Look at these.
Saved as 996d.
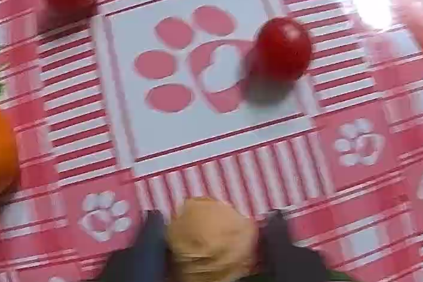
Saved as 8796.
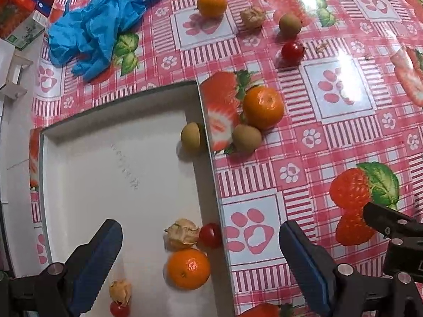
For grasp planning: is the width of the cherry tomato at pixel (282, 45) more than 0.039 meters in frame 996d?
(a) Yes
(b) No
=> (b)
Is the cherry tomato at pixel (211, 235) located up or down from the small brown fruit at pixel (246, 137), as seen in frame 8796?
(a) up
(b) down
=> (b)
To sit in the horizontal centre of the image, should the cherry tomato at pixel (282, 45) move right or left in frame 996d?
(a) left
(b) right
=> (a)
